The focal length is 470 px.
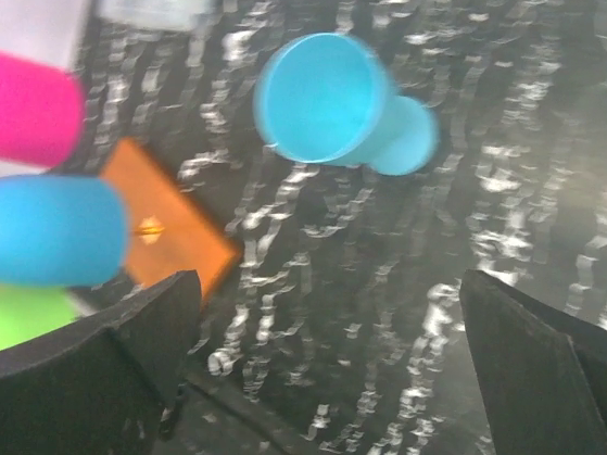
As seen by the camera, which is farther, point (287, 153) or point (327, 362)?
point (327, 362)

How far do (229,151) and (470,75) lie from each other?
0.27 metres

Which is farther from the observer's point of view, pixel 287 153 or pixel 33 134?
pixel 33 134

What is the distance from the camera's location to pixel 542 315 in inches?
3.82

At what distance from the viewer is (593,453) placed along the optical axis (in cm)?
7.1

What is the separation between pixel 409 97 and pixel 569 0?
0.490 feet

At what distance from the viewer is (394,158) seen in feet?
1.43

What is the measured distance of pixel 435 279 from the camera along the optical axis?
42.6cm

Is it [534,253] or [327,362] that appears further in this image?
[327,362]

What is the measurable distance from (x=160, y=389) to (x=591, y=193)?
0.37 m

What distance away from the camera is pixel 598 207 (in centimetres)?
35.9

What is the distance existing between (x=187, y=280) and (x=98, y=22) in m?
0.61

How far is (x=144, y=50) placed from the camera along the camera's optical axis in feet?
1.93

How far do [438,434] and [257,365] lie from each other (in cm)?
20.2

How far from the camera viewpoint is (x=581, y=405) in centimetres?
7.4

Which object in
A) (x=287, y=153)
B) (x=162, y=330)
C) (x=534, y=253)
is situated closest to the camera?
(x=162, y=330)

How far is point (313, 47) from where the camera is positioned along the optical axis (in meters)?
0.30

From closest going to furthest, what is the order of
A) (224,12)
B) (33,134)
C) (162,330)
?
(162,330), (33,134), (224,12)

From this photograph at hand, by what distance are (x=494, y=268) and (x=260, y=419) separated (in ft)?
1.00

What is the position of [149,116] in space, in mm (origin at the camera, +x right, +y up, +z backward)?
(-188, 136, -589)

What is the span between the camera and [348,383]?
473 mm

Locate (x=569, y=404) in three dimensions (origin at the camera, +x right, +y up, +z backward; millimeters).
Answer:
(46, -30, -78)

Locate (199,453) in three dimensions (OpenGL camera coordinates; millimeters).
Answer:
(-122, -268, -570)
